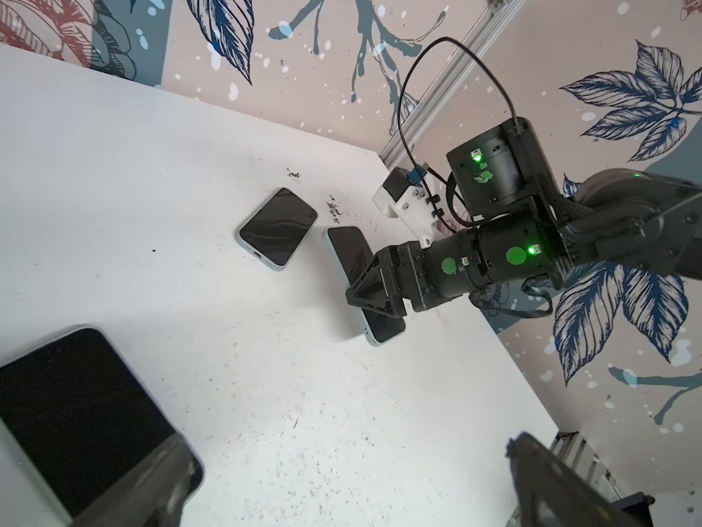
Question: The distance from the gripper fingertips to the phone at (274, 230) is what? Measure in inches.
Answer: 15.0 inches

